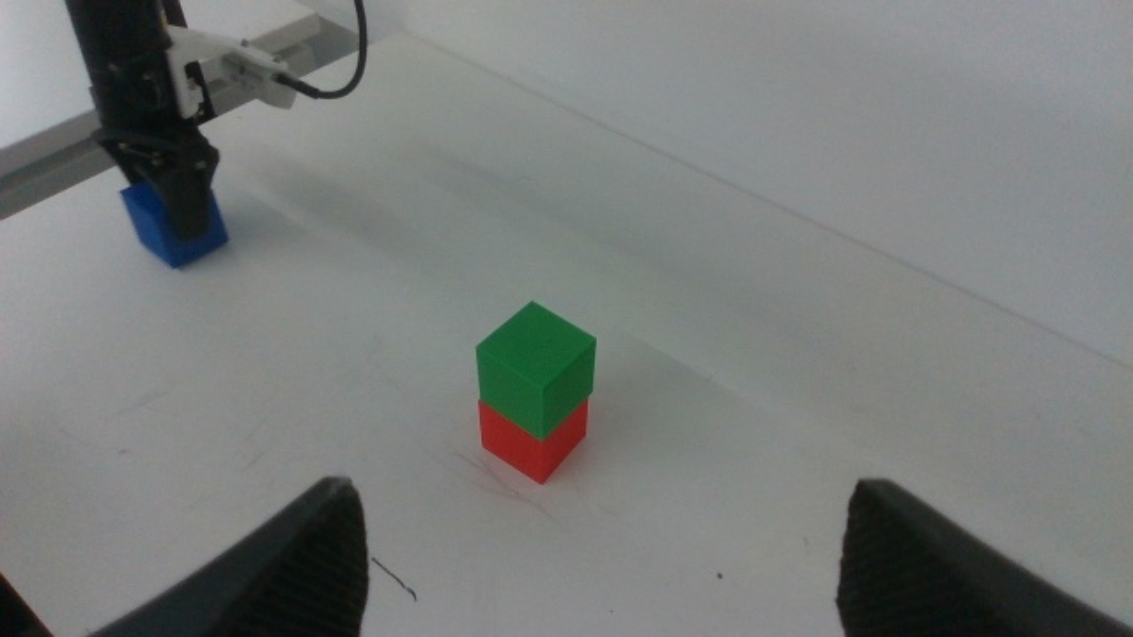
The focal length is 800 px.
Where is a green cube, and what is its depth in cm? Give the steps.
Pixel: (537, 353)
Endpoints: (502, 415), (567, 322)
Span in pixels = √((567 - 502)² + (415 - 322)²) = 113 px
Physical span ≈ 6.9 cm
Depth = focal length × physical span / span in pixels = 800 × 6.9 / 113 = 48.8 cm
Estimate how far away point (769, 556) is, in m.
0.489
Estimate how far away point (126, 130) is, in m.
0.556
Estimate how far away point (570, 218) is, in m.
0.693
